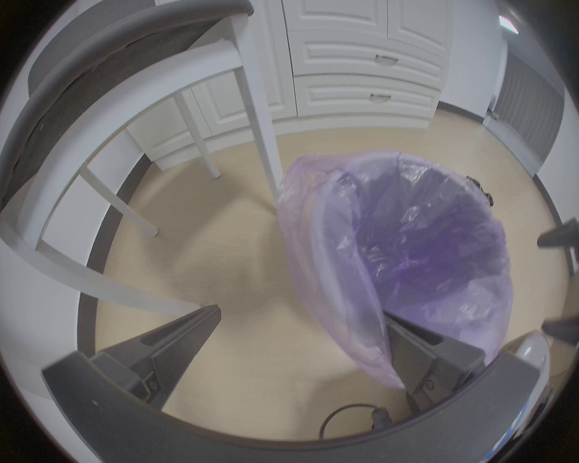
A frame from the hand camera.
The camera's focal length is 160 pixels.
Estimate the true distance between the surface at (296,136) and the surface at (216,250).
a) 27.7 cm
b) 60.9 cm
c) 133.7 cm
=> b
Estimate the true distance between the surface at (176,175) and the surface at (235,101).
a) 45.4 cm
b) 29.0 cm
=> a
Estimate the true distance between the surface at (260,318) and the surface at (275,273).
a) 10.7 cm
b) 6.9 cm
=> a
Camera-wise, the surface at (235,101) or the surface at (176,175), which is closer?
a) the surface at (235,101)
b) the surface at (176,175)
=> a
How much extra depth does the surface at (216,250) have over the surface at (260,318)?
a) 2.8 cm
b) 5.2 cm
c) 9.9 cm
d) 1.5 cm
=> c
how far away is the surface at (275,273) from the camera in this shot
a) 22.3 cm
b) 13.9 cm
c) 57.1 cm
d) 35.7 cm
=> d
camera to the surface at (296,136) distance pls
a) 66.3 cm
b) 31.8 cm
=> a
